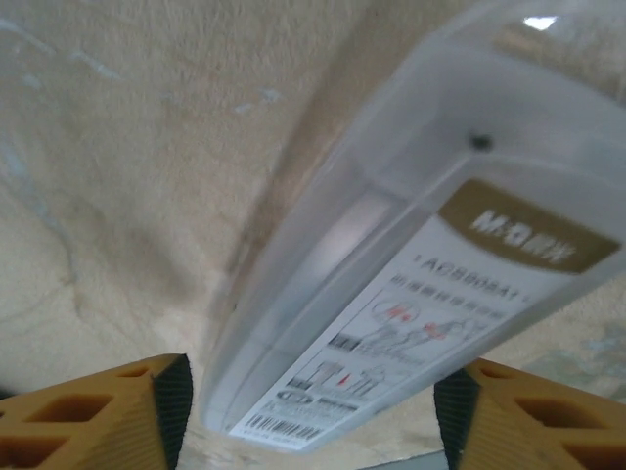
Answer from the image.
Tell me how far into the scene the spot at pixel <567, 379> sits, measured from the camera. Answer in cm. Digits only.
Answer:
12
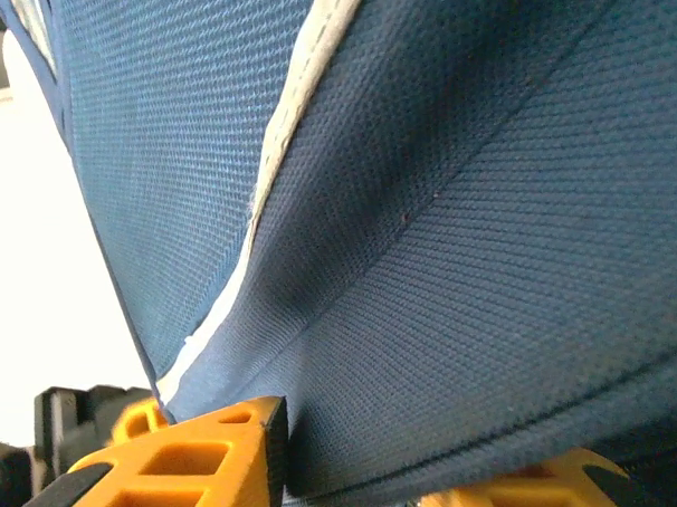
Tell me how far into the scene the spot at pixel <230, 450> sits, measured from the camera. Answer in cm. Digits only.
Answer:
7
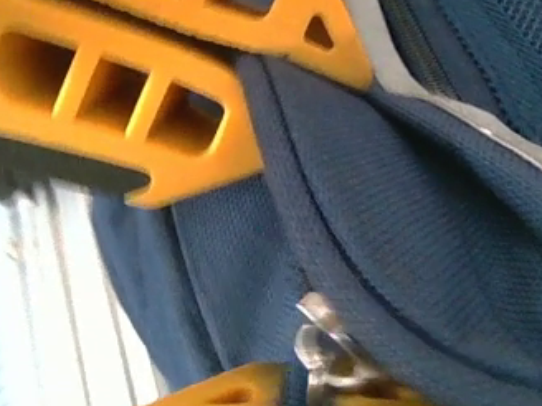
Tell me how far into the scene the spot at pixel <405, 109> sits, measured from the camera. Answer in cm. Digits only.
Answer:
11
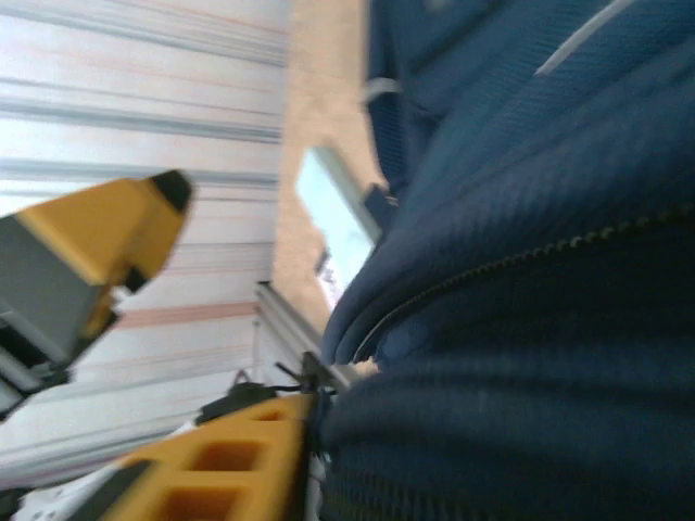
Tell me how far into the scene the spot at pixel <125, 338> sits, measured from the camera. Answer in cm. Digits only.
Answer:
67
